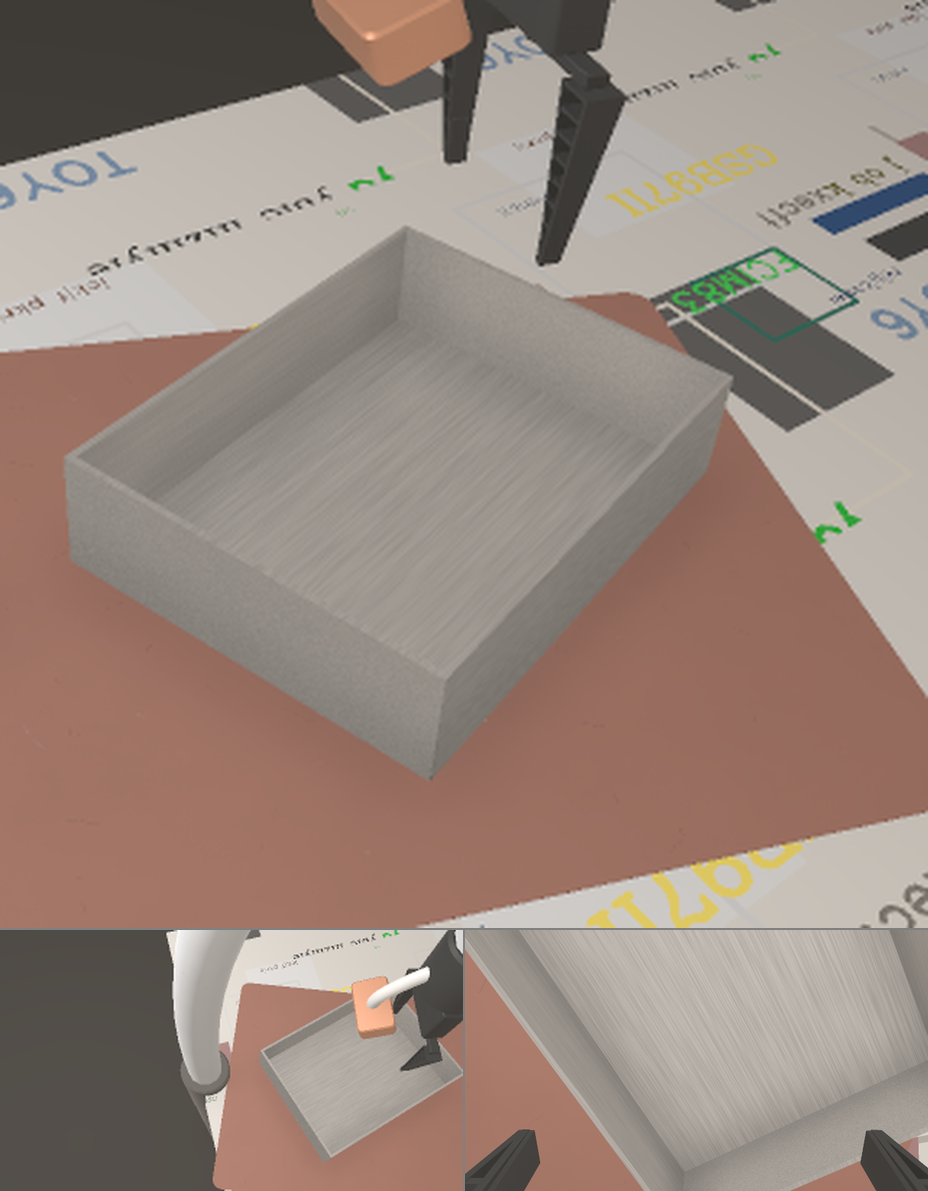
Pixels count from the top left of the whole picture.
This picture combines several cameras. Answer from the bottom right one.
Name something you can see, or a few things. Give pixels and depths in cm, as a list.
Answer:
- bin [726, 1043]: 28.3 cm

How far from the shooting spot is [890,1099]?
27.2 cm

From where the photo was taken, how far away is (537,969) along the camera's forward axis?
254 millimetres

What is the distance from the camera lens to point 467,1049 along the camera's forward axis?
11.36 inches

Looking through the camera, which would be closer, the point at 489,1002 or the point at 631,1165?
the point at 631,1165

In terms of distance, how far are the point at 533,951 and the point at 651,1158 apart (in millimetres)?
152

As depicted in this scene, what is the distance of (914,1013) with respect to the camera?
27.5 centimetres

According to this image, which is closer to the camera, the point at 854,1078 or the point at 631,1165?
the point at 631,1165

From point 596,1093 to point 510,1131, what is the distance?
0.356 feet

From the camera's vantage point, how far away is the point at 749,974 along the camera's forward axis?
0.266m

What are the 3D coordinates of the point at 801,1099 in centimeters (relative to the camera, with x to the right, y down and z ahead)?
(7.5, 2.8, 29.9)

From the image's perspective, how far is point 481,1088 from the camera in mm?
300

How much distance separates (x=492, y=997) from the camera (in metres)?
0.275

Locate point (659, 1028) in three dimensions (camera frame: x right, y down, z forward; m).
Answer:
(-0.025, -0.021, 0.280)

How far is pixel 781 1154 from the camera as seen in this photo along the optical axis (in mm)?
281

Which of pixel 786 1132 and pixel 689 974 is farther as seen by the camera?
pixel 786 1132

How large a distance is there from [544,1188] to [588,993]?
0.167m

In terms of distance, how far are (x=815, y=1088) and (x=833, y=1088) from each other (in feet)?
0.040
